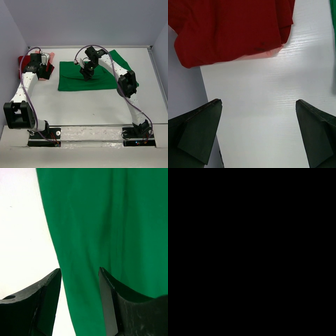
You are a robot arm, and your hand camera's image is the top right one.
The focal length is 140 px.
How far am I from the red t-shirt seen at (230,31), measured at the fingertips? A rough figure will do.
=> It's 0.15 m.
